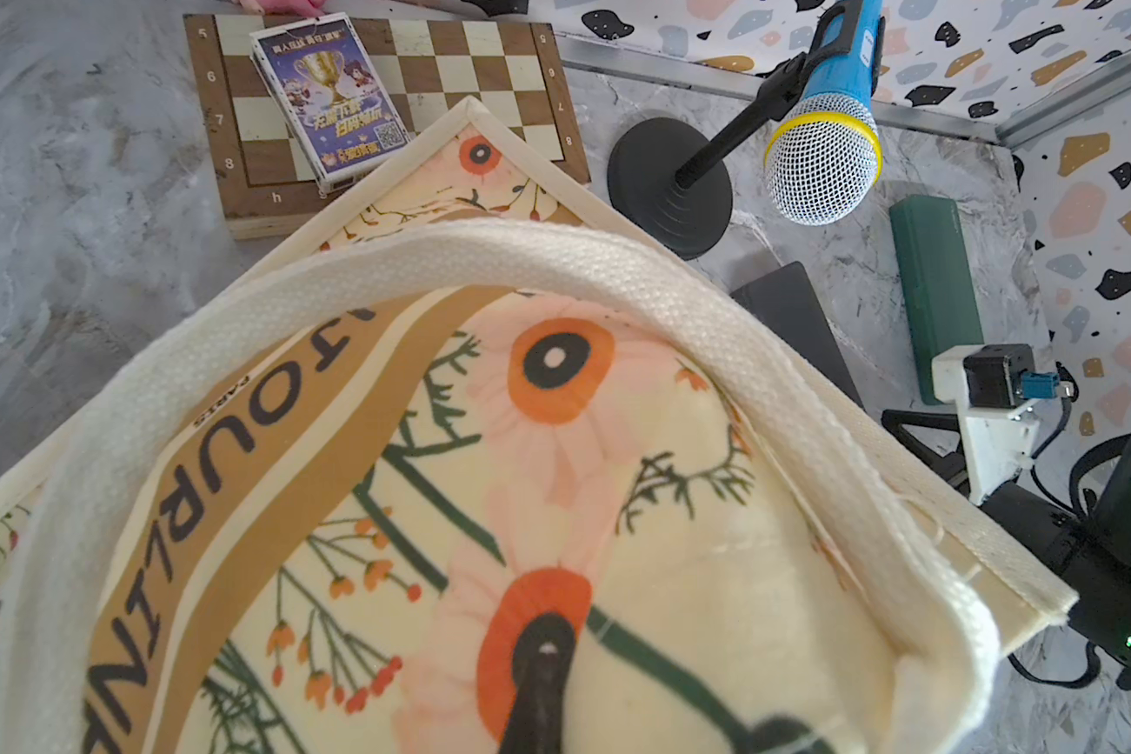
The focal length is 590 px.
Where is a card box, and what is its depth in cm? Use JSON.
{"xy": [331, 98], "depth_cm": 34.4}
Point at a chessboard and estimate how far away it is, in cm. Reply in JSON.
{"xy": [392, 76], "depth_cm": 37.8}
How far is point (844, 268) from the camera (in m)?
0.56
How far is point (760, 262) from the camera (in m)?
0.52
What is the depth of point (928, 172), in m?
0.63
